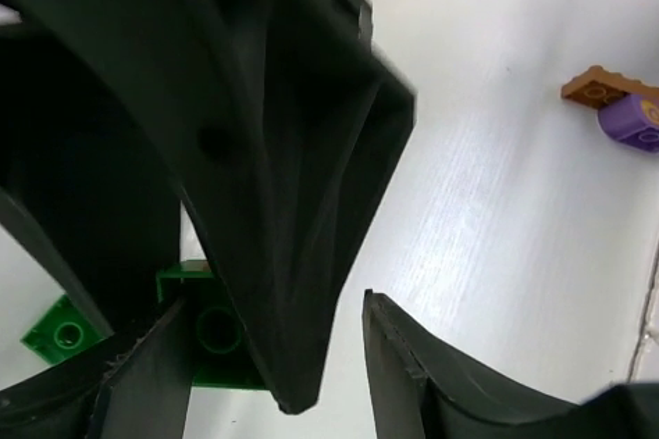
fingertips → the purple brick (centimetres) = 33
